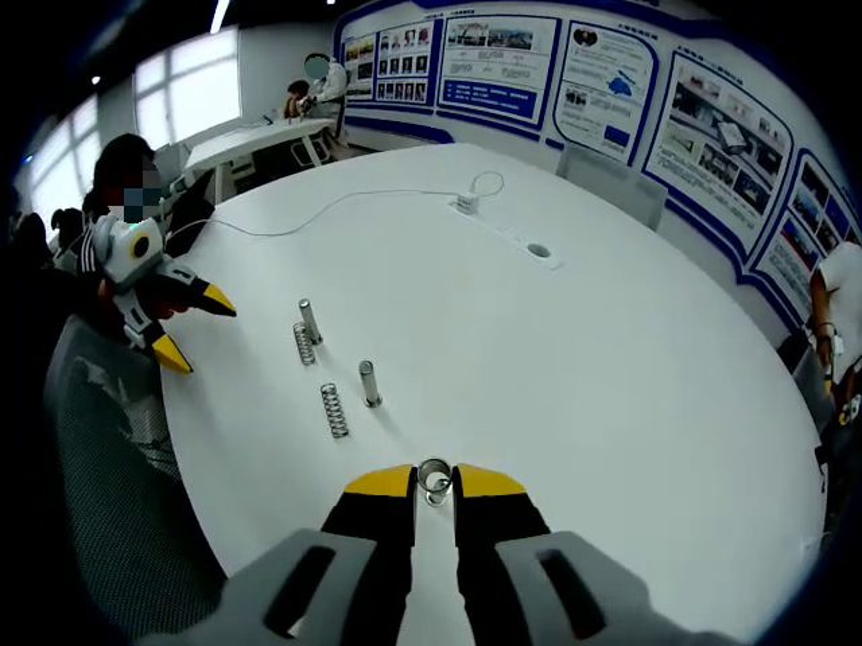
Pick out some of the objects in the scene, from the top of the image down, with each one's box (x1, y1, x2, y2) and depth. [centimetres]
1. grey mesh chair: [556, 144, 668, 231]; 73.8 cm
2. white desk: [163, 145, 824, 645]; 26.9 cm
3. white power strip: [450, 194, 564, 271]; 46.5 cm
4. metal spring: [294, 323, 315, 366]; 28.5 cm
5. metal spring: [321, 382, 349, 439]; 24.1 cm

